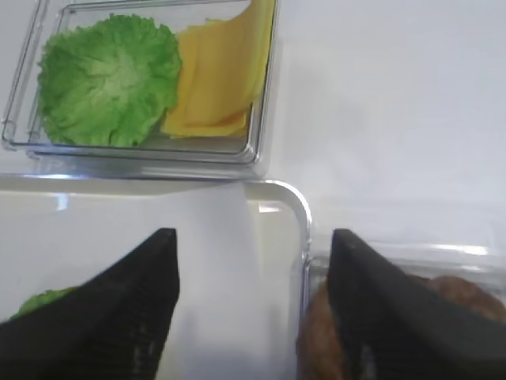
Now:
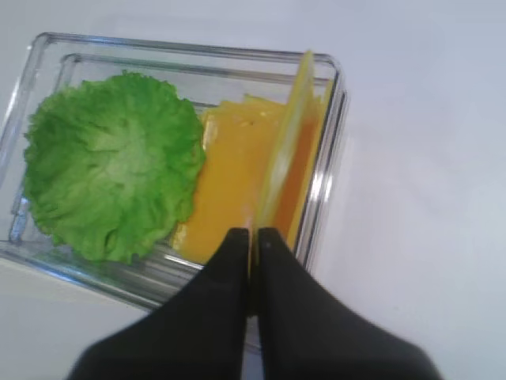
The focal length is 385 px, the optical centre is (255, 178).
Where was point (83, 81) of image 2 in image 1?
[77, 27]
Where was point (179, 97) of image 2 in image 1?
[157, 26]
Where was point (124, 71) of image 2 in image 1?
[111, 15]
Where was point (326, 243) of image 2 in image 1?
[278, 120]
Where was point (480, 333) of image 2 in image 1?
[387, 154]
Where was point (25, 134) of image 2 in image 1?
[38, 63]
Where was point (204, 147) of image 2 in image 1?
[180, 55]
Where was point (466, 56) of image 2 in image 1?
out of view
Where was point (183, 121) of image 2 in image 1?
[161, 41]
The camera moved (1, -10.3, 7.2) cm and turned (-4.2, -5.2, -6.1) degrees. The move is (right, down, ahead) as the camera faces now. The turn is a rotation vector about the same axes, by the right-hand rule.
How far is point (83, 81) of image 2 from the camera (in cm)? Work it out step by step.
In image 1: (77, 27)
Lens distortion: small
With the camera's turn undone = (77, 27) rotated by (4.2, 5.2, 6.1) degrees = (131, -17)
Disparity in y = -17 − 81 = -98 px
Pixels from centre = -17 − 178 = -195 px
Depth = (focal length × move down − pixels from centre × move ahead) ÷ disparity = (385 × (-10.3) − (-195) × 7.2) ÷ (-98) = (-3965.5 − (-1404)) ÷ (-98) = -2561.5 ÷ (-98) = 26.1 cm
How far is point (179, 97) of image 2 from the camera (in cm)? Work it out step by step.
In image 1: (157, 26)
Lens distortion: small
With the camera's turn undone = (157, 26) rotated by (4.2, 5.2, 6.1) degrees = (209, -13)
Disparity in y = -13 − 97 = -110 px
Pixels from centre = -13 − 178 = -191 px
Depth = (focal length × move down − pixels from centre × move ahead) ÷ disparity = (385 × (-10.3) − (-191) × 7.2) ÷ (-110) = (-3965.5 − (-1375.2)) ÷ (-110) = -2590.3 ÷ (-110) = 23.5 cm
